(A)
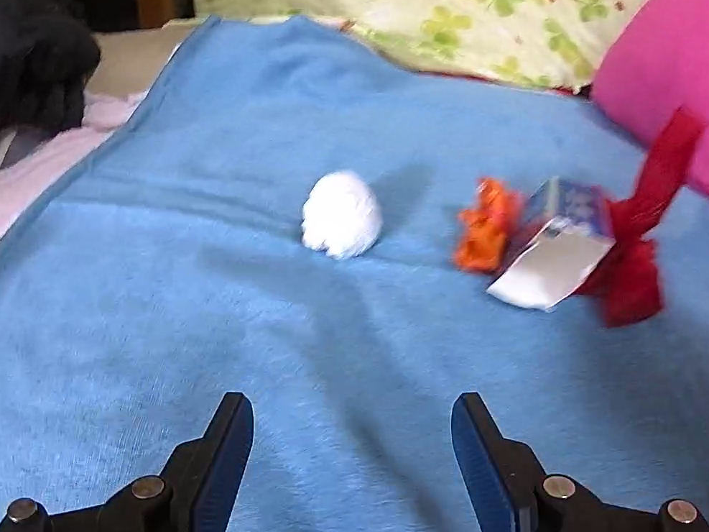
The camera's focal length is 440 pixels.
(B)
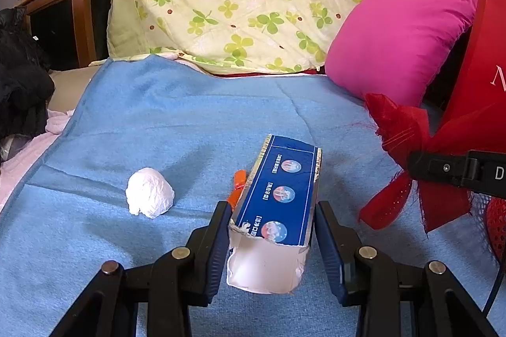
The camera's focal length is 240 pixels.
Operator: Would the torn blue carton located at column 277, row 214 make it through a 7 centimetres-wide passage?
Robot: yes
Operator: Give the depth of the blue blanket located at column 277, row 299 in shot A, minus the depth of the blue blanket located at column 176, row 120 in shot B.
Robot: -17.7 centimetres
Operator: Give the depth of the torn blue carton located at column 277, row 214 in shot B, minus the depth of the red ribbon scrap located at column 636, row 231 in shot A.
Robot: -11.6 centimetres
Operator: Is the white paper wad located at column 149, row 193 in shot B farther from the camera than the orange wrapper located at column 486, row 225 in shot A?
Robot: no
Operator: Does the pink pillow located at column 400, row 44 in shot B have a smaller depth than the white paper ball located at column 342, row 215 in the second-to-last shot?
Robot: no
